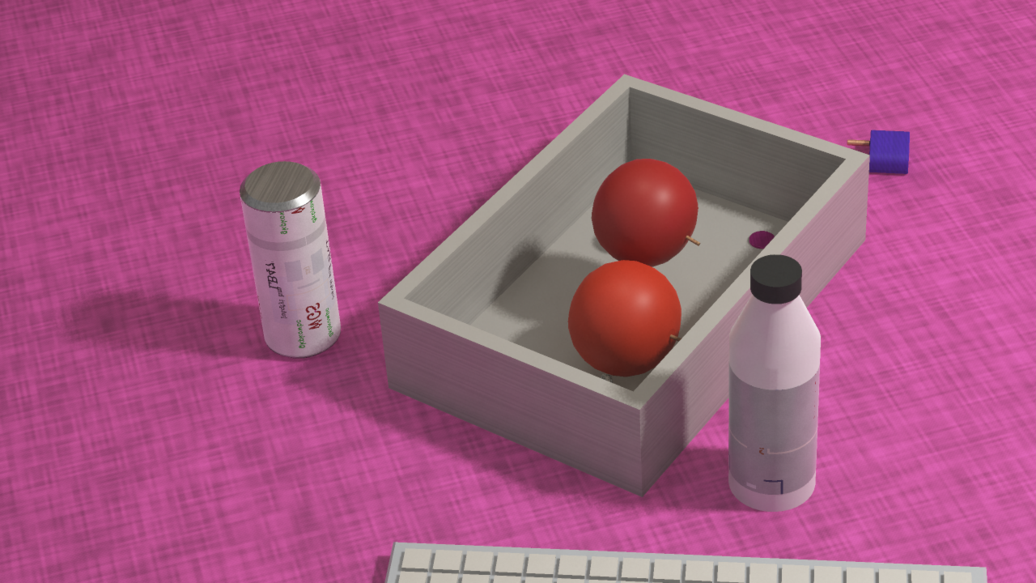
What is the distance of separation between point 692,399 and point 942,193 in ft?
1.042

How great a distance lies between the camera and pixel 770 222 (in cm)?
162.5

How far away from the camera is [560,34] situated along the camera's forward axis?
183.4 cm

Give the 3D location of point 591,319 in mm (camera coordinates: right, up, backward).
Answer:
(47, -18, -1463)

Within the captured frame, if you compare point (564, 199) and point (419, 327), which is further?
point (564, 199)

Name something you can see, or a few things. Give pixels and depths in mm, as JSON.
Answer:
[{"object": "can", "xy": [290, 258], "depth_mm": 1484}, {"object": "coin", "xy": [760, 239], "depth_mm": 1608}]

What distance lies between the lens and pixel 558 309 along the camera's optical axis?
61.57 inches

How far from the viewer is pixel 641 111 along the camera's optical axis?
5.404 feet

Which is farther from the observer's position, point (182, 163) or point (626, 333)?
point (182, 163)

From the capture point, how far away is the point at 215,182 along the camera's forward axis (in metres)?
1.705

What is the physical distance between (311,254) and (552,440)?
0.203 meters

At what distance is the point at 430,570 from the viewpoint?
1.367m

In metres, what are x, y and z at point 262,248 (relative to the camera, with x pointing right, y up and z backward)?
(-0.167, 0.028, -1.483)

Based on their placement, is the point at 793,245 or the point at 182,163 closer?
the point at 793,245

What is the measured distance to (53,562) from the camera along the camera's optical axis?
140.9 centimetres

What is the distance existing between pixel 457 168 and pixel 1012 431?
0.478 meters

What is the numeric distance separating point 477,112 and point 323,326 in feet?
0.973

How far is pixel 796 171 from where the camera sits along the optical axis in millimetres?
1592
